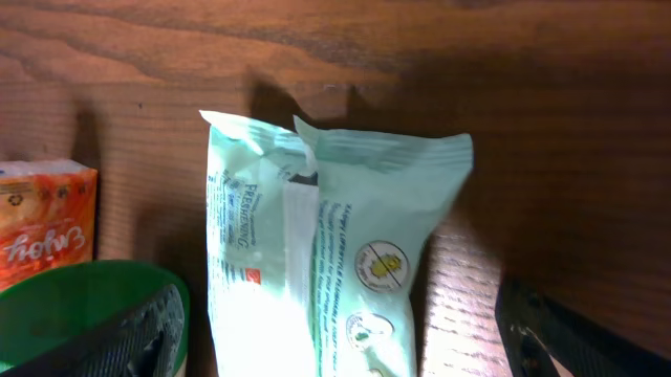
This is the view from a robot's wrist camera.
Euclidean distance to the green-lidded jar at (55, 307) from fingertips: 103mm.
Cam view up-or-down from the gripper axis for the teal pack at (392, 176): Up.
fingertips to the green packet at (316, 319): Left: 4mm, down: 2mm, back: 1mm.
the teal pack at (392, 176) left or right of hand: Right.
